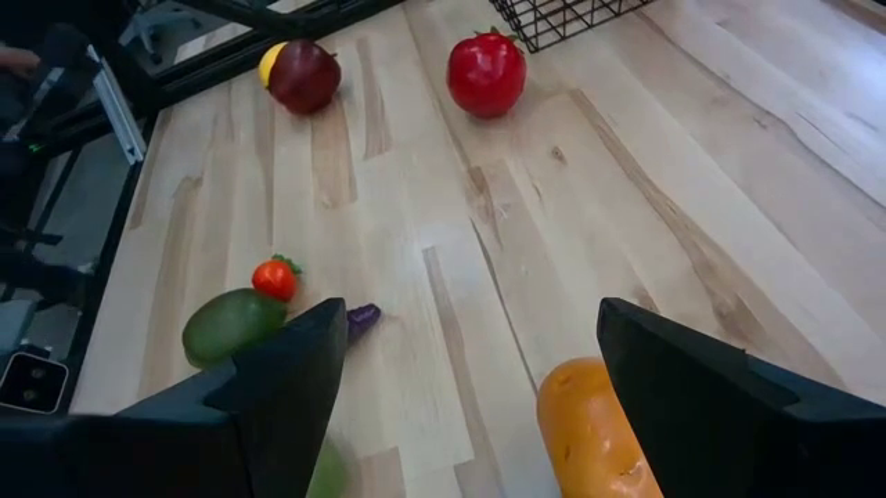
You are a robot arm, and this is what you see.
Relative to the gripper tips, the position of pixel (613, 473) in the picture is lower.
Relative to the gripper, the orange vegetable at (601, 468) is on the right.
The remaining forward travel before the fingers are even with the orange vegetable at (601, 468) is 4 centimetres.
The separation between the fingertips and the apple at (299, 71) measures 44 centimetres.
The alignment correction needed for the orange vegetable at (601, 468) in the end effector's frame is 5 centimetres to the right and 9 centimetres down.
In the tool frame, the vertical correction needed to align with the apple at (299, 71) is 6 centimetres up.
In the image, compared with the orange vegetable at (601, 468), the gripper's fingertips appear higher.
